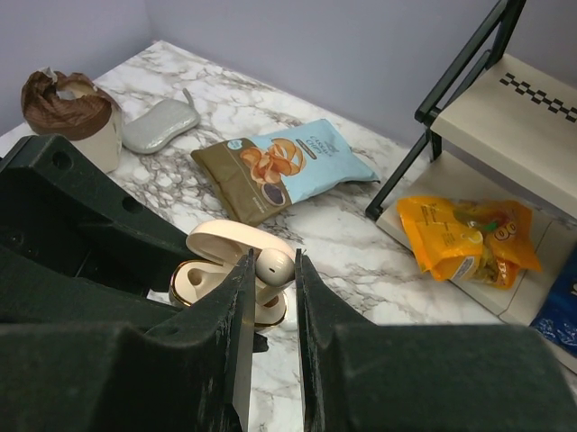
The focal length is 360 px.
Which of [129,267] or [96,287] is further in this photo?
[129,267]

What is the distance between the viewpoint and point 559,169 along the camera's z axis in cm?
39.2

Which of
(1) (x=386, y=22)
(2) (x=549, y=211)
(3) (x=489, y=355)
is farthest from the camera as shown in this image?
(2) (x=549, y=211)

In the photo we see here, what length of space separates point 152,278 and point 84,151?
44.0 centimetres

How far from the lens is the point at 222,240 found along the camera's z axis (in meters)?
0.15

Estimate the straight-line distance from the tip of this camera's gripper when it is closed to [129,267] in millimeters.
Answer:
81

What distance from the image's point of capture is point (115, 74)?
748 mm

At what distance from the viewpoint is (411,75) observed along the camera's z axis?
64.5cm

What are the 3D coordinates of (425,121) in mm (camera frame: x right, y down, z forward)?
(167, -120, 439)

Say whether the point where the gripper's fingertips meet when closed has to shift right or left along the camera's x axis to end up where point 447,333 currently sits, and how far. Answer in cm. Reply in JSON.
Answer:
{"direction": "right", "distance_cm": 2.1}

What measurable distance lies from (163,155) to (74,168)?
516 millimetres

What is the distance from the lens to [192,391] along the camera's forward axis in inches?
2.40

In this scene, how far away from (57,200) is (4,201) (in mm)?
17

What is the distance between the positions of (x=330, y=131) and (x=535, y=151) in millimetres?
372

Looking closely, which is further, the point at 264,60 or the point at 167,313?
the point at 264,60

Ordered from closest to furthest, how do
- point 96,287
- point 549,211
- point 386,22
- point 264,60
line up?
1. point 96,287
2. point 386,22
3. point 549,211
4. point 264,60

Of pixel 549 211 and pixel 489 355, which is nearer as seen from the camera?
pixel 489 355

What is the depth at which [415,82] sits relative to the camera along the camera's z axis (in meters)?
0.65

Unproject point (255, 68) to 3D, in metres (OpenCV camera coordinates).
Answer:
(-0.079, -0.335, 0.791)

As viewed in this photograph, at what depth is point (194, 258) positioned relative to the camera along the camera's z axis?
0.538 ft

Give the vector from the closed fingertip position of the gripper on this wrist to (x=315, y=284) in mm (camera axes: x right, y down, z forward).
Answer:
(14, 1, -40)

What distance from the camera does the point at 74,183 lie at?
143 mm

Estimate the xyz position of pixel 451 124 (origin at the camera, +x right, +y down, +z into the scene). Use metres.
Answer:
(0.188, -0.110, 0.413)

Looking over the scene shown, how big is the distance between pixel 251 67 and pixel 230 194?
0.38 metres

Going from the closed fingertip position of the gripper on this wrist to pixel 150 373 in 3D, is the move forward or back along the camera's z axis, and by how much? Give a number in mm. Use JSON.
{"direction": "back", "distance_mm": 103}

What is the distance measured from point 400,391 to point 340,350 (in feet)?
0.04

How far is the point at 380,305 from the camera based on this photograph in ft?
1.71
